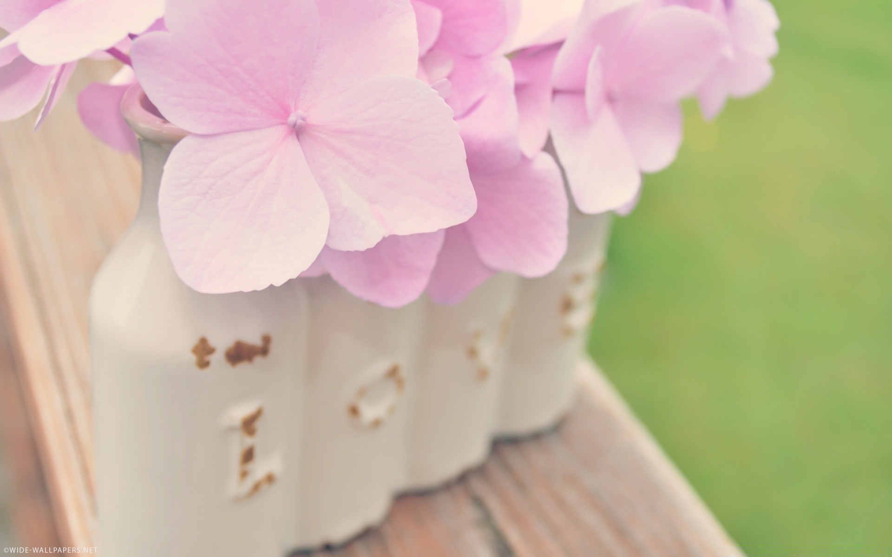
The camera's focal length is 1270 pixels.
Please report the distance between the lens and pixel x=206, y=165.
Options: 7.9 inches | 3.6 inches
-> 7.9 inches
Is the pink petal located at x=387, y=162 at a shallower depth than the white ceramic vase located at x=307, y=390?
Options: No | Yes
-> Yes
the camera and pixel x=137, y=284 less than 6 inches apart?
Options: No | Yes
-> No
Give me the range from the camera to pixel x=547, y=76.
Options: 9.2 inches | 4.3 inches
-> 9.2 inches
